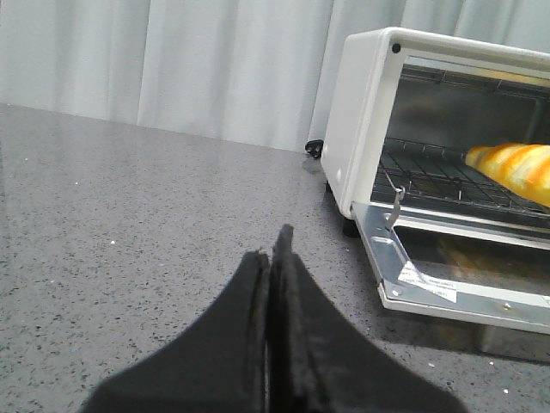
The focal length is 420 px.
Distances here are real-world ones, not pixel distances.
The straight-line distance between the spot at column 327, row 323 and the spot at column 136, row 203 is 38 cm.
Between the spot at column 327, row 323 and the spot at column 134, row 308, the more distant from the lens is the spot at column 134, row 308.
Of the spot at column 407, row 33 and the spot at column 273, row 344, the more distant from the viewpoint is the spot at column 407, row 33.
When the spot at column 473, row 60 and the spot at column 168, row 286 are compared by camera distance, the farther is the spot at column 473, row 60.
